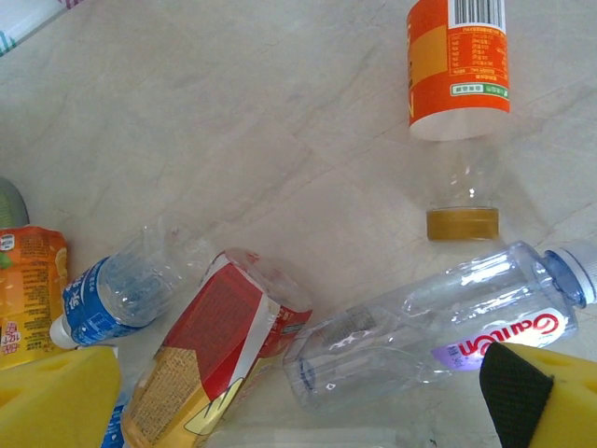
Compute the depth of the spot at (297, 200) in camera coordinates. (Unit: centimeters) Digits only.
29.2
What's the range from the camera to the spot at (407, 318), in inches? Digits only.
8.1
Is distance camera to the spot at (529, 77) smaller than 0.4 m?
yes
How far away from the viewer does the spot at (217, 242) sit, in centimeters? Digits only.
31.2
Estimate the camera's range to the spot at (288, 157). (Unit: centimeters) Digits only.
30.1
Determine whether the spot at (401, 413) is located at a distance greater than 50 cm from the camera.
no
